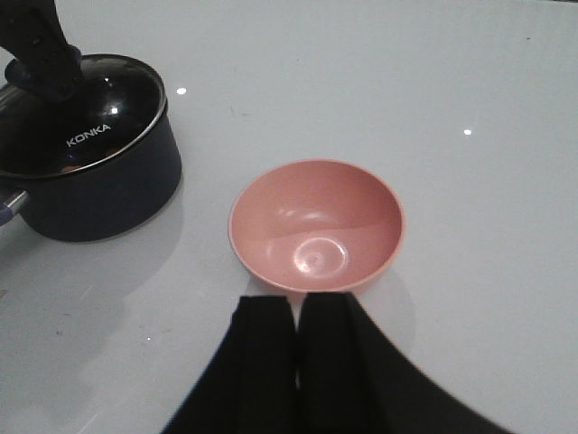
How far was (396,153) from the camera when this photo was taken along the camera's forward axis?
482 mm

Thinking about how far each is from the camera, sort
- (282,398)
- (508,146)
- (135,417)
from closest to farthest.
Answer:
(282,398), (135,417), (508,146)

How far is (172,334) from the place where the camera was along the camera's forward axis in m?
0.355

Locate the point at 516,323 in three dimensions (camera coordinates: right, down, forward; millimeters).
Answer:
(169, 88, 337)

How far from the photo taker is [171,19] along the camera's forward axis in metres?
0.749

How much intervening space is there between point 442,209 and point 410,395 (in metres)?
0.372

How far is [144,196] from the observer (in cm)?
40.7

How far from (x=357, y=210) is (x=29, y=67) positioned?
292 mm

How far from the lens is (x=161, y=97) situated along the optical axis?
1.386 feet

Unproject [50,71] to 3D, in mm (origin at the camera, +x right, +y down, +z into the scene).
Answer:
(-197, -110, 364)

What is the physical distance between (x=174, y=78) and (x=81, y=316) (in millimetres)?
369

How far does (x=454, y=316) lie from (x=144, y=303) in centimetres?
25.3

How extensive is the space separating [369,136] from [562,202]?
20.0 centimetres

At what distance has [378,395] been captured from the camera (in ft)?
0.231

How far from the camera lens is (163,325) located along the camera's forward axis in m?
0.361

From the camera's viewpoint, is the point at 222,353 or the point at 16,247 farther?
the point at 16,247

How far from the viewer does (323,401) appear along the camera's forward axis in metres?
0.076

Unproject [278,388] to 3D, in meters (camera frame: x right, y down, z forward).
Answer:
(-0.002, 0.031, 0.076)

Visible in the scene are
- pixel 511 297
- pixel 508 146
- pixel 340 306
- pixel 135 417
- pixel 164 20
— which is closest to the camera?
pixel 340 306

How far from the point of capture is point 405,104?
0.542 m

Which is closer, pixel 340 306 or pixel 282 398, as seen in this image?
pixel 282 398

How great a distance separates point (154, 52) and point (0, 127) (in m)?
0.323
